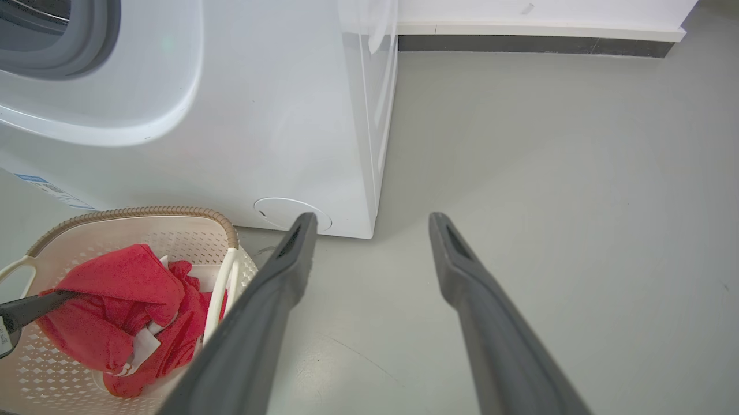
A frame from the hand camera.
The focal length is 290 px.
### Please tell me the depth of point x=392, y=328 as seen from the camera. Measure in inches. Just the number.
16.1

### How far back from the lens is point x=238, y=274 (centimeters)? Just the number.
33.0

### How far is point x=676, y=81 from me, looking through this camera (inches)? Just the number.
24.7

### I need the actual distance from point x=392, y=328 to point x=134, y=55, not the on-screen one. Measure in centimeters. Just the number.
42.6

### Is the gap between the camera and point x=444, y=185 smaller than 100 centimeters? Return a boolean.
True

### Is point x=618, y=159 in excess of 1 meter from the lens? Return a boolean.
False

